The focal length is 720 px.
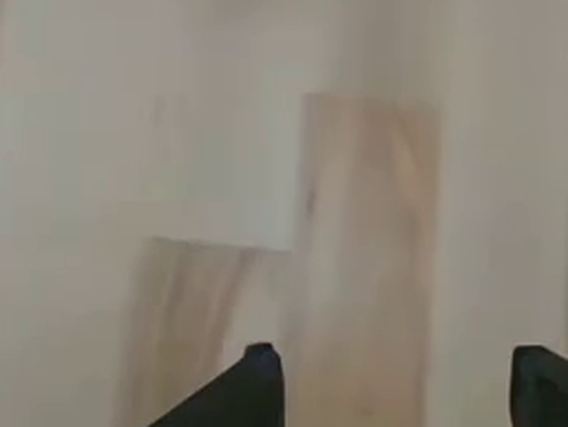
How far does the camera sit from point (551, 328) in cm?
21.3

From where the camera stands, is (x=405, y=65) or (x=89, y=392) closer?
(x=89, y=392)

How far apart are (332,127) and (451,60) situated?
0.145ft

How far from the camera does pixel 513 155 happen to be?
0.220m

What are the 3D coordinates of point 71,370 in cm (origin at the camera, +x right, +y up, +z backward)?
(-5.7, -4.3, -19.6)

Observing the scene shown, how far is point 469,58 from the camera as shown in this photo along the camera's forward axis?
223 millimetres

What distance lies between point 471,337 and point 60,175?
12.7 centimetres

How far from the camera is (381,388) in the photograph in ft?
0.670

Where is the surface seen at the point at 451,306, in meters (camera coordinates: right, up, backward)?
(0.050, -0.028, -0.210)

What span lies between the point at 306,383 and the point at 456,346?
0.046m

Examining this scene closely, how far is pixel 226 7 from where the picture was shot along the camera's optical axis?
0.216m

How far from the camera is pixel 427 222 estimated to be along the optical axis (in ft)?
0.700

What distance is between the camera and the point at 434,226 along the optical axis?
0.214m

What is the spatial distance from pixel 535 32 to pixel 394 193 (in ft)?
0.236

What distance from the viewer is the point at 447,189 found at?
21.6 centimetres

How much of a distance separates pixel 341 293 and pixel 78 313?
2.88 inches

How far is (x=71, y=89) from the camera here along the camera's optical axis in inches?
8.16

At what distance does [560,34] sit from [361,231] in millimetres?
93

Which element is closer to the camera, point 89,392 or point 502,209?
point 89,392

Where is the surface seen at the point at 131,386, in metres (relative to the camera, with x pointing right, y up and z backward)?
(-0.041, -0.047, -0.197)
